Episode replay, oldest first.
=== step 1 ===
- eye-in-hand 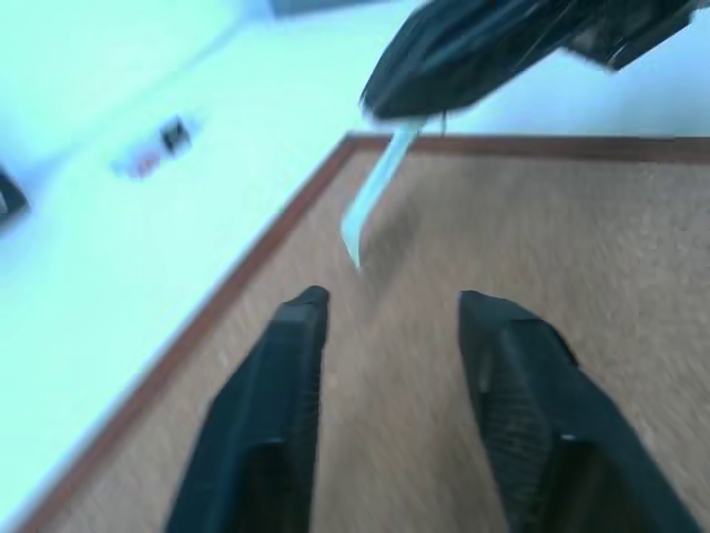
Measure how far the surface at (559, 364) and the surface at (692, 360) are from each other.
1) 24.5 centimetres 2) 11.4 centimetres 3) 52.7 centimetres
2
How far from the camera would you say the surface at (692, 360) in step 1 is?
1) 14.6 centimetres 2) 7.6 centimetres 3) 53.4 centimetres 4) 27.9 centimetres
1
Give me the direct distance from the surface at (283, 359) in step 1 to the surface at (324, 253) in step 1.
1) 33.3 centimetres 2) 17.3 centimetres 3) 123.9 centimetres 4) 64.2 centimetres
2
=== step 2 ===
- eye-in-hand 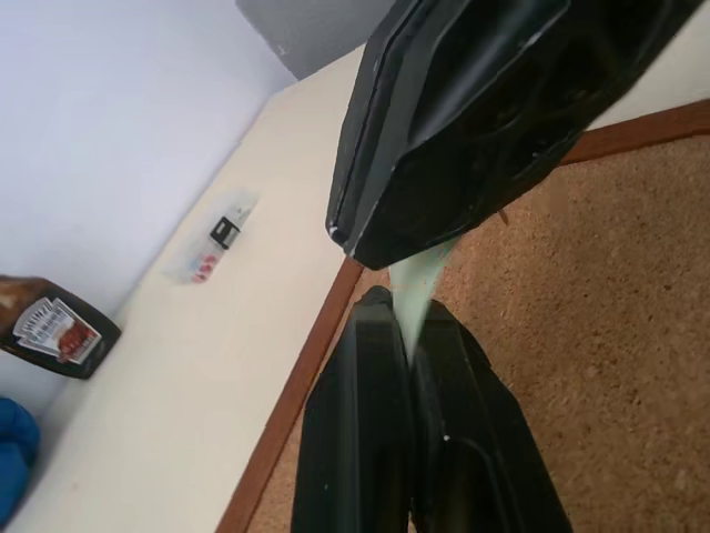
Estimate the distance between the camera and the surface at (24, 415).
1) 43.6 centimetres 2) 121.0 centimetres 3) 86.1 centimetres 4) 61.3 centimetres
1
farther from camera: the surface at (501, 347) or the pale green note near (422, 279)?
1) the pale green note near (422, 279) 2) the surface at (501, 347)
2
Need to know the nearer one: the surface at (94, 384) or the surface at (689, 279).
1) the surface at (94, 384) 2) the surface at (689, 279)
2
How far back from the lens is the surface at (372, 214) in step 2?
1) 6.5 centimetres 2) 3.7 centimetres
1
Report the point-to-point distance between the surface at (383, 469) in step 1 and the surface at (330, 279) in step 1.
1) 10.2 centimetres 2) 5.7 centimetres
1
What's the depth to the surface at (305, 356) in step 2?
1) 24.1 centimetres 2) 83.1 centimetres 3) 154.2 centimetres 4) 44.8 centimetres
1
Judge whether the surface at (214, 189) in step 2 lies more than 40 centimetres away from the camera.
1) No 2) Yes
2
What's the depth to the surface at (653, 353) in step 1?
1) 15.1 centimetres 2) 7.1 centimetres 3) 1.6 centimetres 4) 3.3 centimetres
1
